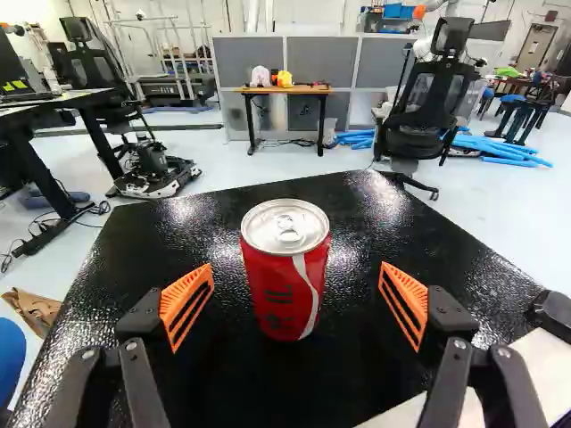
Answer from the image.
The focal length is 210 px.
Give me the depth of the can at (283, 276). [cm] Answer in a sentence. Measured from the camera, the can at (283, 276) is 12.1 cm away.
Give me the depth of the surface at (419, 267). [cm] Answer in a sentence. Measured from the camera, the surface at (419, 267) is 23.8 cm away.
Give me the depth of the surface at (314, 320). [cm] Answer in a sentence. Measured from the camera, the surface at (314, 320) is 16.7 cm away.
